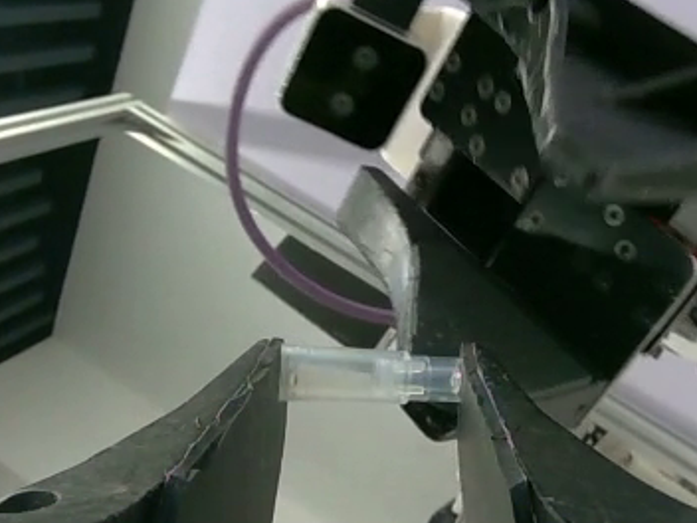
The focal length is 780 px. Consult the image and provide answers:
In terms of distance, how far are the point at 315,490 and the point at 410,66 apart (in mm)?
2717

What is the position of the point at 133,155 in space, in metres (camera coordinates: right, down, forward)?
(-0.698, -0.346, 2.589)

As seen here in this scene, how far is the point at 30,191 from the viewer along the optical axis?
2741 mm

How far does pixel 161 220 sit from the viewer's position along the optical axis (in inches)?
103.38

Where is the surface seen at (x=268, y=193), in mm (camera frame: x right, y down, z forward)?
(-87, -75, 863)

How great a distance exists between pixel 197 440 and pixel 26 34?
254.4 cm

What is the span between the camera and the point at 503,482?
0.09 meters

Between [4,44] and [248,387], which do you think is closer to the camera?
[248,387]

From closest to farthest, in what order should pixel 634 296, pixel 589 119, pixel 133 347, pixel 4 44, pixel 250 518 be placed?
pixel 250 518 < pixel 589 119 < pixel 634 296 < pixel 4 44 < pixel 133 347

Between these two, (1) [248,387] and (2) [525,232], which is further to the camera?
(2) [525,232]

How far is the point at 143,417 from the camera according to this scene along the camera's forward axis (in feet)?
0.38

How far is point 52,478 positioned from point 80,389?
3.05m

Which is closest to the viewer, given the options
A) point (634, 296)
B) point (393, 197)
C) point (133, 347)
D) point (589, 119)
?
point (589, 119)

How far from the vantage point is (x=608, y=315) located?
0.20 meters

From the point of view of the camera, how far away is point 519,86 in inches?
8.55

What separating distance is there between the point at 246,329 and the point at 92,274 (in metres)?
0.65

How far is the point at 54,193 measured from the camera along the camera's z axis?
2.76 meters

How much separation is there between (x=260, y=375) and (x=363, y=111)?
166 millimetres

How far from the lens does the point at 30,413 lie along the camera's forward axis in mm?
2856

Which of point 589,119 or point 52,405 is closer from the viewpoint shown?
point 589,119

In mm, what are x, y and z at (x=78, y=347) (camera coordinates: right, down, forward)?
(-1021, 327, 3018)

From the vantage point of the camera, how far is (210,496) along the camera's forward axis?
3.69 inches
